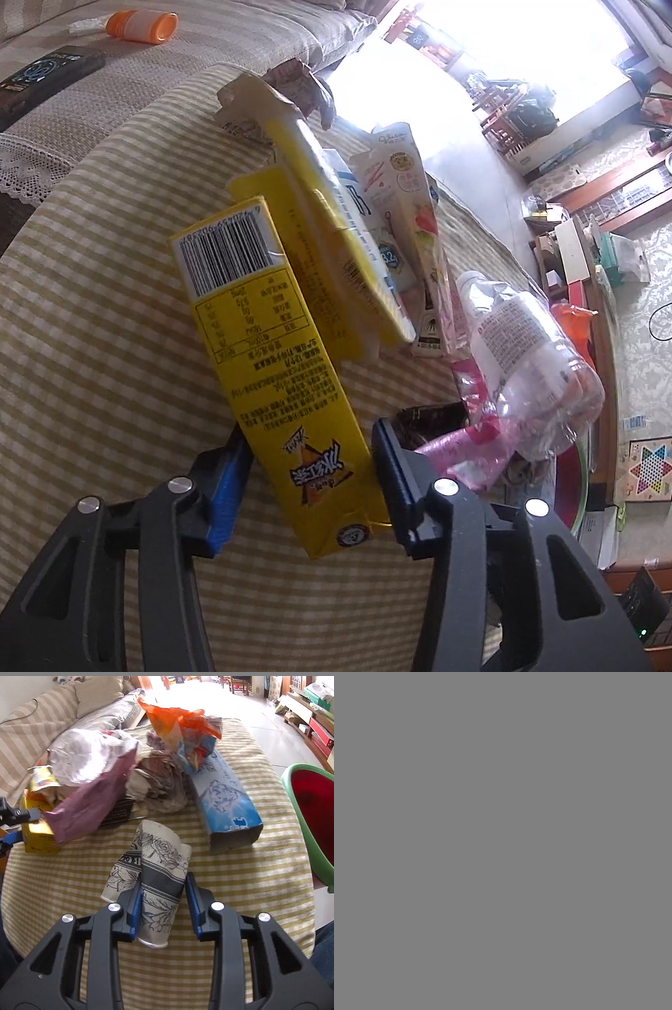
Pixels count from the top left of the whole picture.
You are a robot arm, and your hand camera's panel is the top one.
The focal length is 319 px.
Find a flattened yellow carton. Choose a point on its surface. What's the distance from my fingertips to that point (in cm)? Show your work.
Where the fingertips would meet: at (314, 431), depth ≈ 13.1 cm
Flattened yellow carton: at (263, 331), depth ≈ 9.8 cm
Forward = object depth − fingertip depth = 9.8 − 13.1 = -3.3 cm
Right of the fingertips ≈ -1.6 cm
Down from the fingertips ≈ -4.0 cm
Total distance = √(forward² + right² + down²) = √((-3.3)² + (-1.6)² + (-4.0)²) = 5.4 cm
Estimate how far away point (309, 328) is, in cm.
9.9
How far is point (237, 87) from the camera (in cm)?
16.6
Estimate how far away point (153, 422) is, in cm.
13.2
